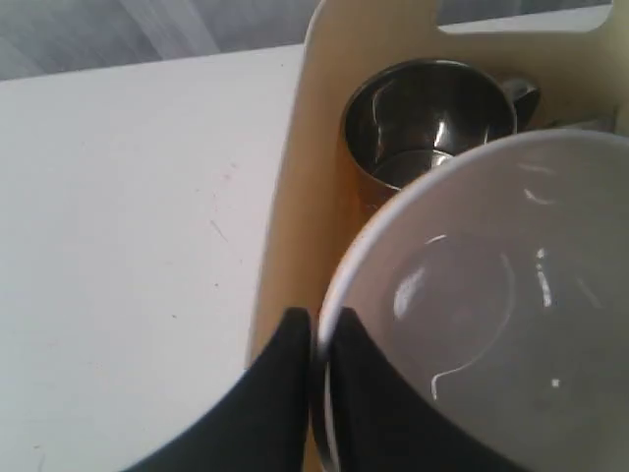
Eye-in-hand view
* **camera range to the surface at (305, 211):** 19.6 centimetres.
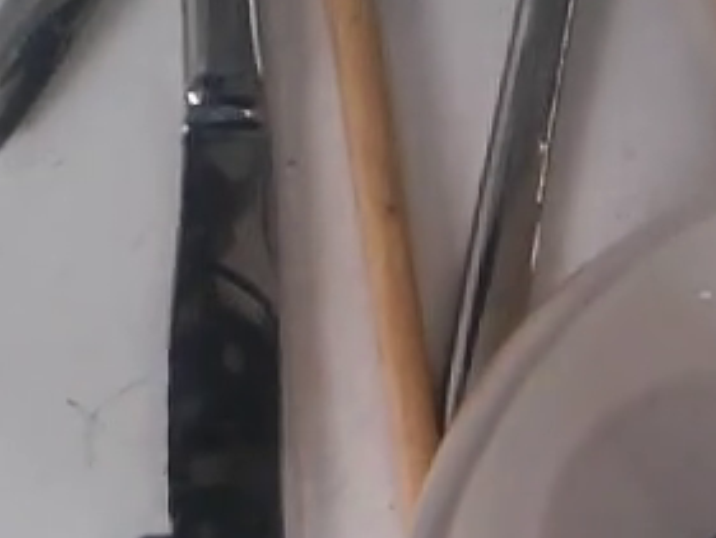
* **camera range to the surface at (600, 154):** 17.6 centimetres.
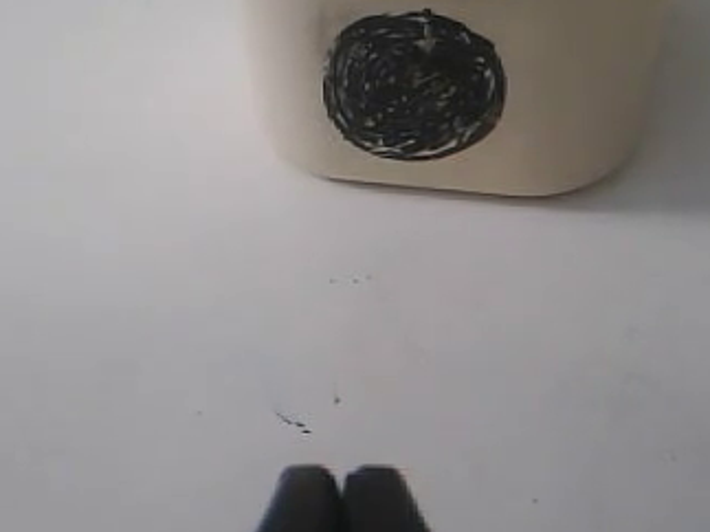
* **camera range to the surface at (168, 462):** 32.3 centimetres.
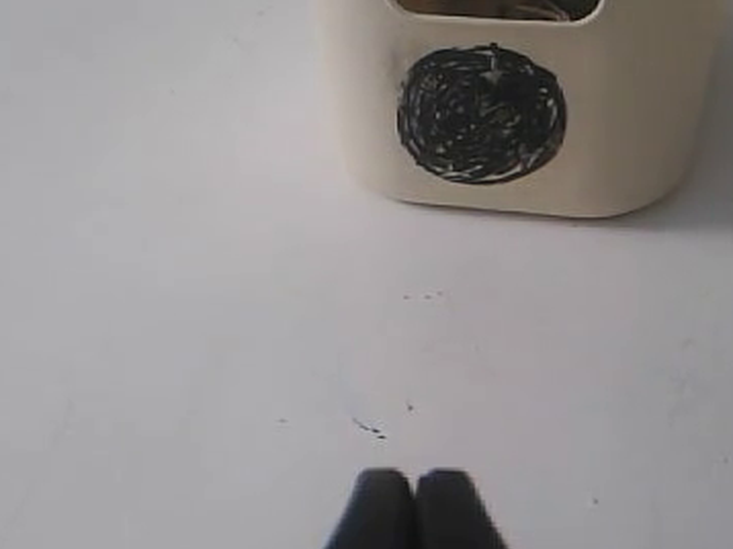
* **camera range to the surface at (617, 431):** 32.6 centimetres.
